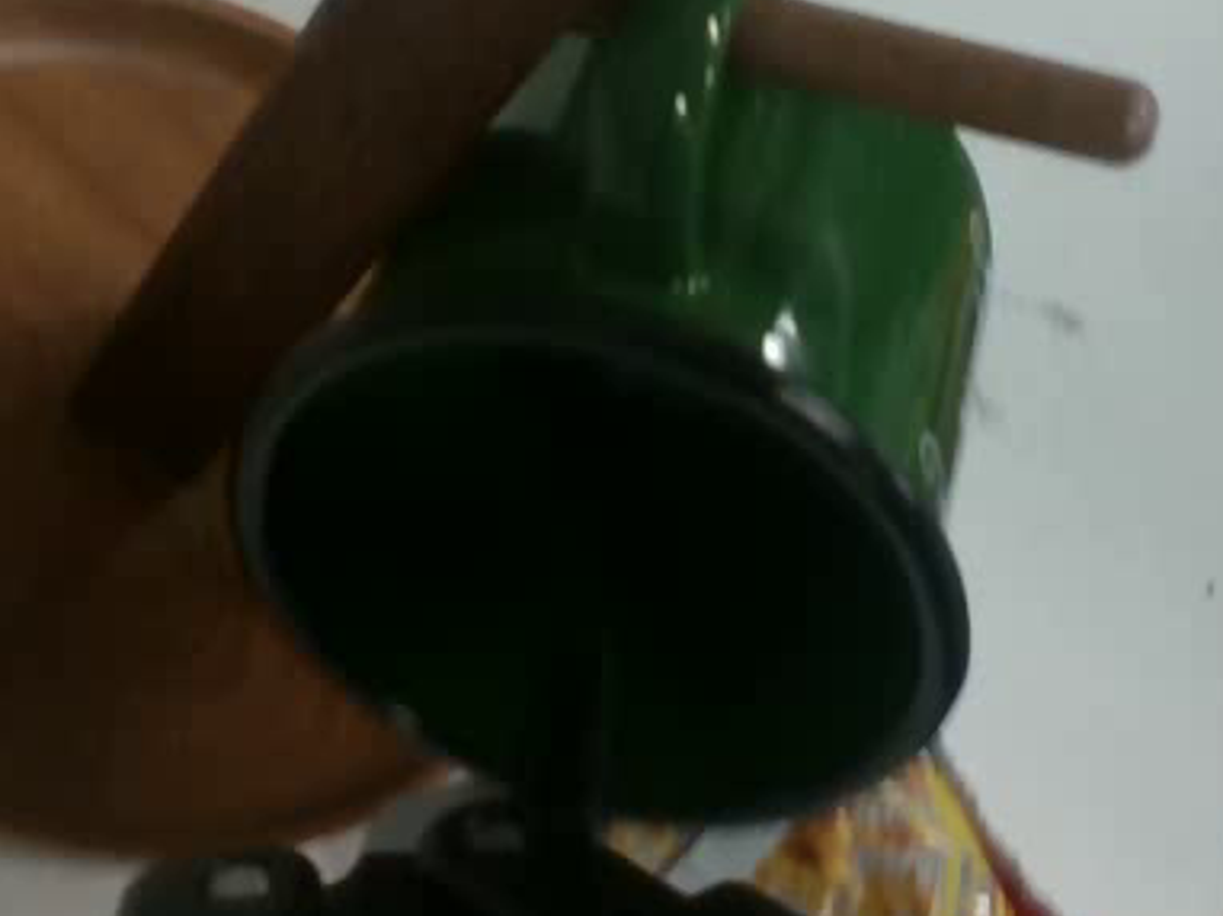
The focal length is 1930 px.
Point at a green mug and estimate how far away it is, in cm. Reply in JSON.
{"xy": [609, 466], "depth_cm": 29.3}
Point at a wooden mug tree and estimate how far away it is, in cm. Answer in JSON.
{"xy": [17, 225], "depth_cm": 32.2}
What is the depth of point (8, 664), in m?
0.289
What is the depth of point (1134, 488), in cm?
44.7
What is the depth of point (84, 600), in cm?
29.9
